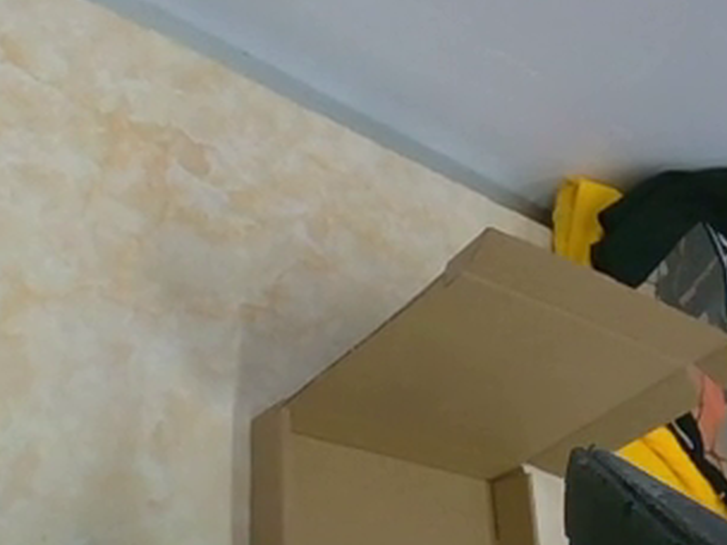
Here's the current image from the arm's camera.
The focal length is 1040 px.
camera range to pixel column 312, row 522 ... 58.4 cm
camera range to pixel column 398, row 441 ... 62.5 cm
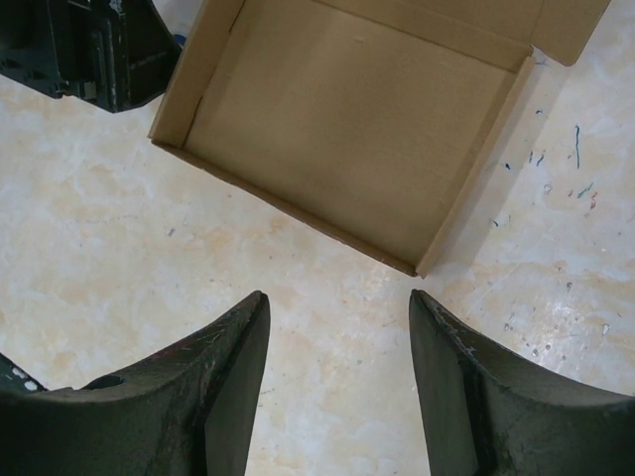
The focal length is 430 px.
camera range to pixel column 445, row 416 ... 9.5 cm
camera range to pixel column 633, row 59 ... 22.2 cm
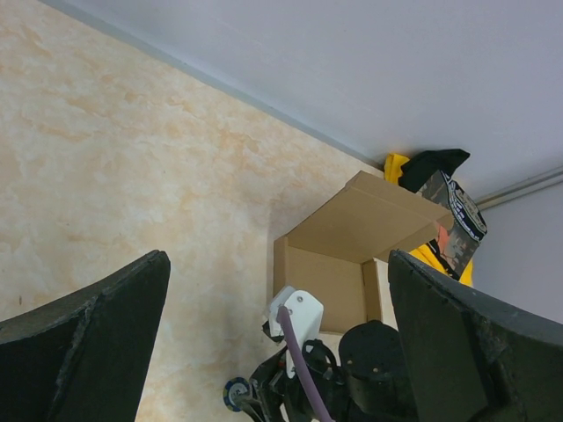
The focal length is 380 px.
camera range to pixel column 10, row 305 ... 36.7 cm
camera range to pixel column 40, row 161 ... 42.9 cm
